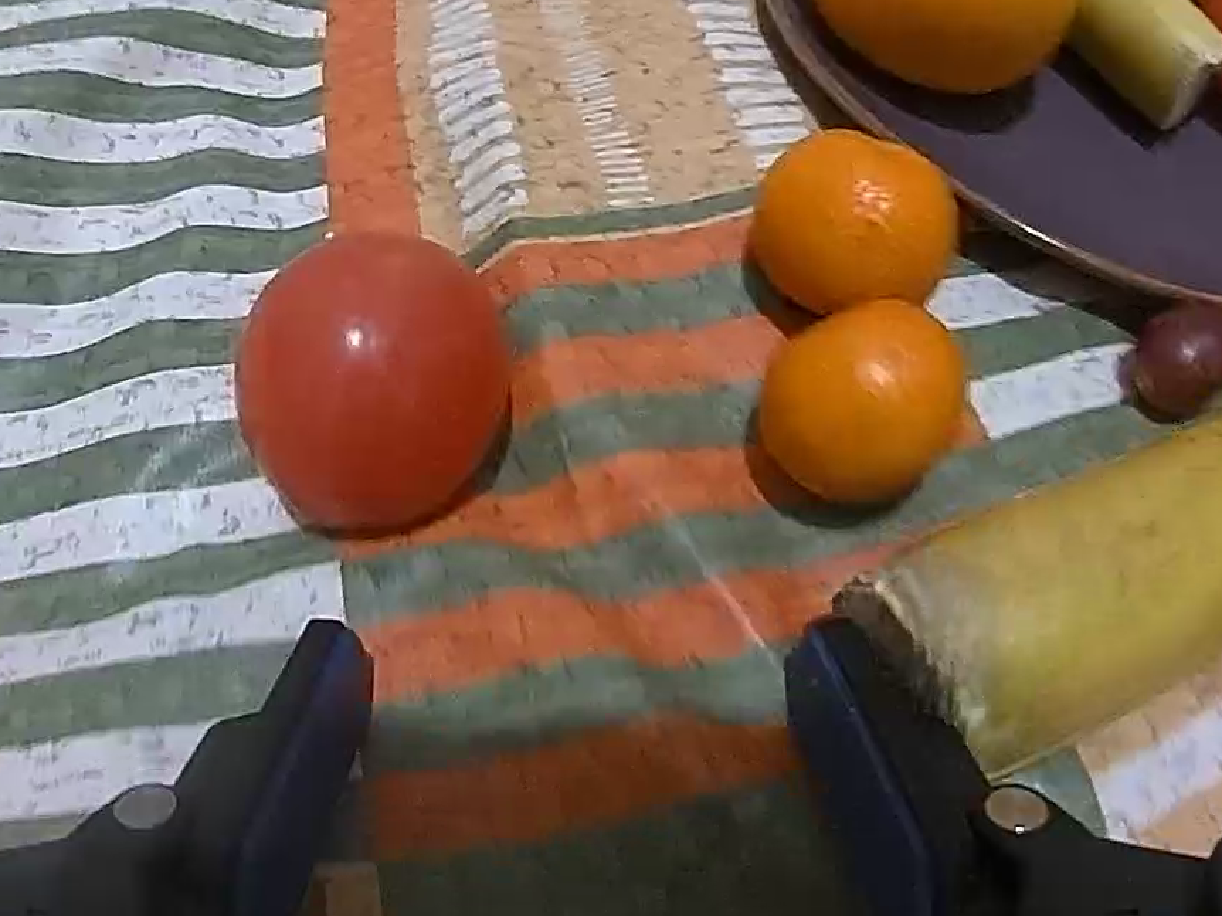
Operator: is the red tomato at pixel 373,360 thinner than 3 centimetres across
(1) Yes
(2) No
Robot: 2
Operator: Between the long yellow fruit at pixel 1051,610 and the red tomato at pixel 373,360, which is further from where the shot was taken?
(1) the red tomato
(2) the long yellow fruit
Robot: 1
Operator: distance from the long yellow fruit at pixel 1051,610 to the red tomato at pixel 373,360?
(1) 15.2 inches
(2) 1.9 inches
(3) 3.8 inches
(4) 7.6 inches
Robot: 3
